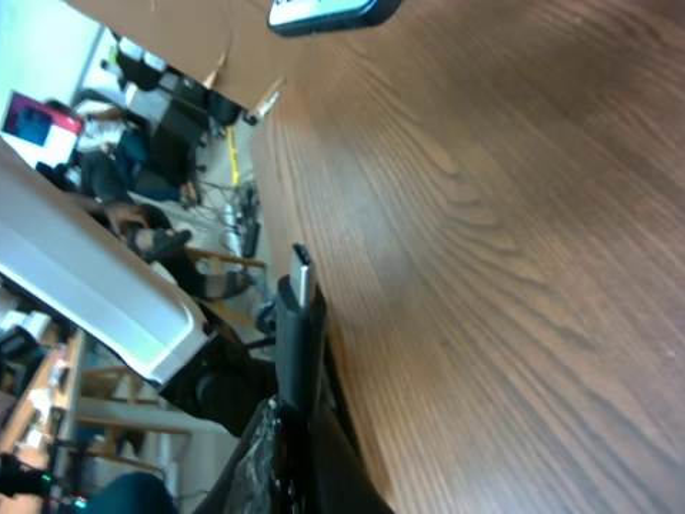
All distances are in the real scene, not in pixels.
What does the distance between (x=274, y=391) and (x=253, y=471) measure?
31.1cm

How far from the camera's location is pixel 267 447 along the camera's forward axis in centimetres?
7.0

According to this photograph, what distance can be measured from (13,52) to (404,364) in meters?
3.93

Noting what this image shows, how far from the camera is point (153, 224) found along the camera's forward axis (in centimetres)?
163.0

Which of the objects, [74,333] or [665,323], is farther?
[74,333]

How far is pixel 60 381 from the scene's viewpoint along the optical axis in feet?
4.82

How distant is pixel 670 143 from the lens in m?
0.29

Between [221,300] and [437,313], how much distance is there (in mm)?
1922

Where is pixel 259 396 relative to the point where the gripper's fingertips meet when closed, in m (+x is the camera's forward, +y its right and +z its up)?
(0.257, -0.057, -0.073)

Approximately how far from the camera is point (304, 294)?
80mm

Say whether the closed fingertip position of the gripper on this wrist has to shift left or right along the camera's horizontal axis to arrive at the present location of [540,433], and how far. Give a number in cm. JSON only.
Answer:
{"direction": "right", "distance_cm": 12.9}

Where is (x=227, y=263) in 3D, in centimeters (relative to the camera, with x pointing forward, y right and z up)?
(237.6, -60.2, -3.4)

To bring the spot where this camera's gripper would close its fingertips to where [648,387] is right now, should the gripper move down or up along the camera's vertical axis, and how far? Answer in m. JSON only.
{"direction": "down", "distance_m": 0.035}

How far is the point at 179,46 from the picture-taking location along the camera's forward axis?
707 mm

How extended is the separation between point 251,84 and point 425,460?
26.38 inches

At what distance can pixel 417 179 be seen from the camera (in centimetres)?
45.2

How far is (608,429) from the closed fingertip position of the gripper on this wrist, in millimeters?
239

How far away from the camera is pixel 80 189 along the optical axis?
1847 mm

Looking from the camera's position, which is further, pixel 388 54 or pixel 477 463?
pixel 388 54

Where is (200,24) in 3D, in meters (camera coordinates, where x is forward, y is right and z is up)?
(0.699, -0.222, 0.362)

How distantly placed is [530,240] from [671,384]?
12.4 centimetres

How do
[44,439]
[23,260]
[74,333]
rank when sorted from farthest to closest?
[74,333] > [44,439] > [23,260]

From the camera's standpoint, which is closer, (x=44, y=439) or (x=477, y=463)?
(x=477, y=463)

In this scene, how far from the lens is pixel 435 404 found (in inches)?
13.99

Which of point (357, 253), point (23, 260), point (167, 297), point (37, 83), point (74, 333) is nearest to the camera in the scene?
point (23, 260)

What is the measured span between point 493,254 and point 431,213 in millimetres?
82

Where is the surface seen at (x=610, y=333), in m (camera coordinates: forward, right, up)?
(0.282, 0.155, -0.045)
